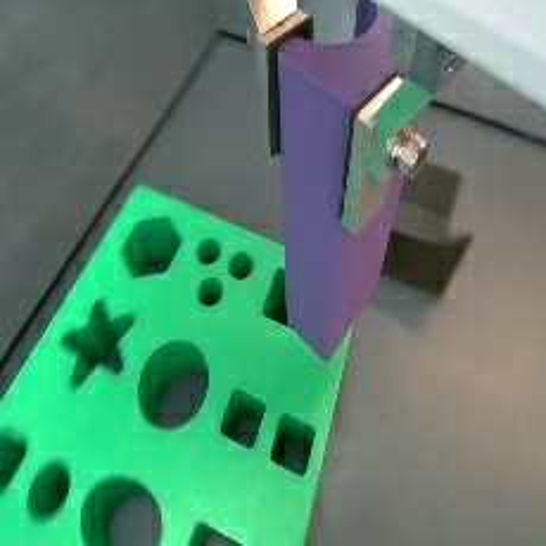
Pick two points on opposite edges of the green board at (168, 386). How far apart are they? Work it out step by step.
Real size: about 23.4 cm
Edge pixels: (30, 356), (331, 423)
Size in pixels = sqrt((331 - 30)^2 + (423 - 356)^2) = 308 px
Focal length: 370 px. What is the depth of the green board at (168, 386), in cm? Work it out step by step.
Distance from the camera = focal length * real size / size in pixels = 370 * 23.4 / 308 = 28.1 cm
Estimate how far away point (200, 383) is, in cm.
32.9
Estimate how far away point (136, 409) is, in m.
0.270
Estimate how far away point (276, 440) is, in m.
0.274
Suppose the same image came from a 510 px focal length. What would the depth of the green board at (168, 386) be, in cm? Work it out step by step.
Distance from the camera = focal length * real size / size in pixels = 510 * 23.4 / 308 = 38.7 cm
